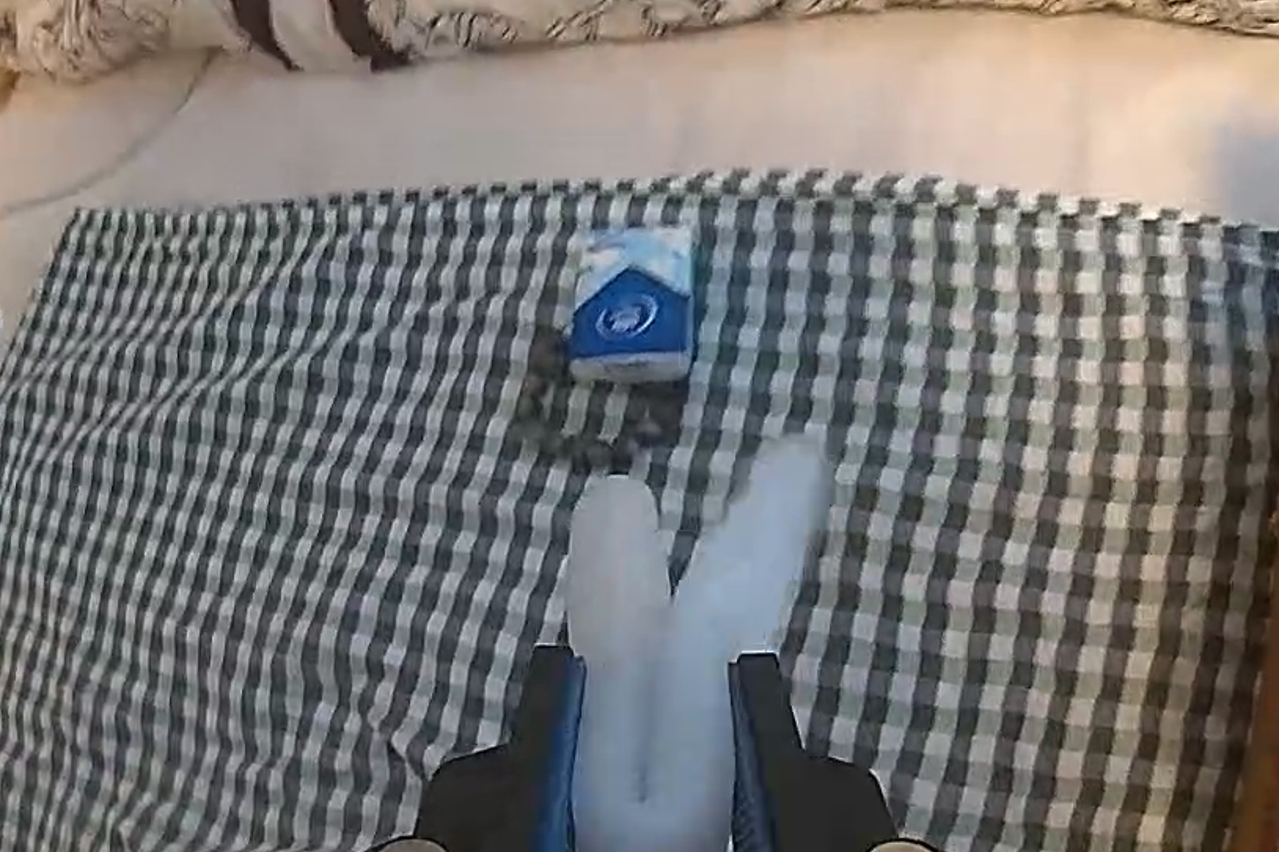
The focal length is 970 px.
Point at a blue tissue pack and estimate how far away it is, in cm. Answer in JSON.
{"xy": [632, 327], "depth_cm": 41.5}
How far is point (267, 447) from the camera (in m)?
0.488
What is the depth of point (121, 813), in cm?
43.9
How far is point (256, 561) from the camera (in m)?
0.466
